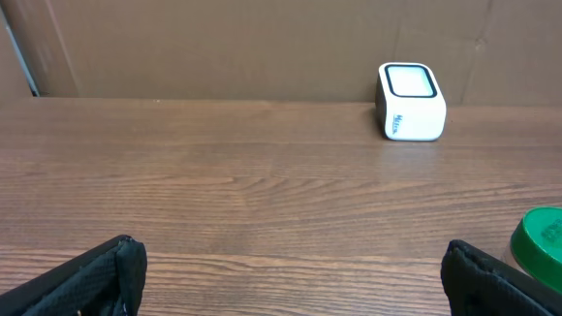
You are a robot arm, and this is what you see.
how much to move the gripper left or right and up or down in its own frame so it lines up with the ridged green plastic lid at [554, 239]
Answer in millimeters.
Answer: To line the gripper up with the ridged green plastic lid at [554, 239] in its own frame, it should move 182 millimeters to the right and 81 millimeters down.
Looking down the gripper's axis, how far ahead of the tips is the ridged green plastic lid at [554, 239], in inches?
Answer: Only counting the approach direction, the ridged green plastic lid at [554, 239] is forward of the fingertip plane by 3.6 inches.
